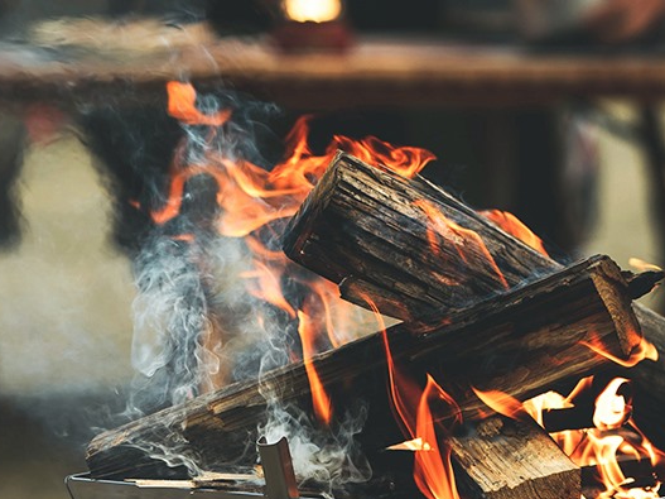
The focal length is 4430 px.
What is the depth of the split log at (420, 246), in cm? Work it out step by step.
Edge pixels: (332, 158), (540, 279)
Real size ≈ 14.2 cm
Apparent size = √((540 − 332)² + (279 − 158)²) = 241 px
Distance = focal length × real size / apparent size = 4430 × 14.2 / 241 = 261.0 cm
